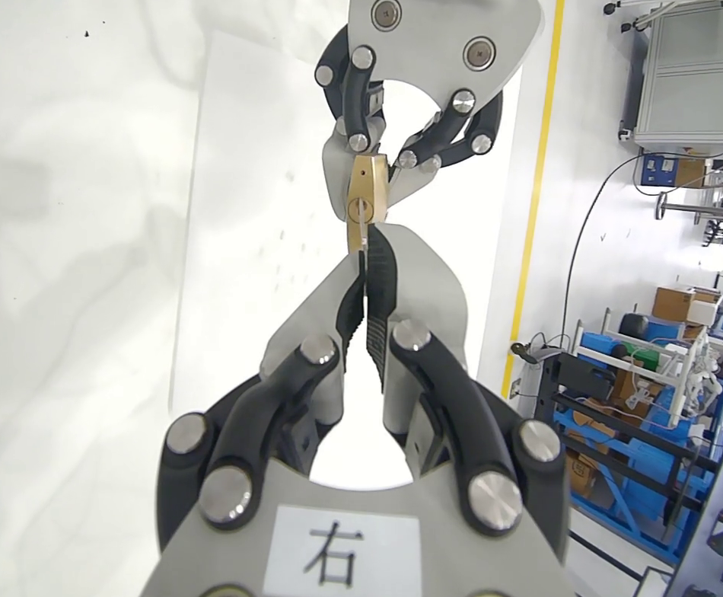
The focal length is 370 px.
I want to know how far the surface at (597, 237) is from the camera. In mm, please. No need to be exact. Tell me briefly.
Answer:
2790 millimetres, roughly.
Relative to the camera, is the surface at (123, 26) nearer than the surface at (413, 376)?
Answer:
No
For this image, determine the depth of the surface at (590, 560). In mm, please. No need to be exact. Tell me briefly.
Answer:
2696 millimetres or so.
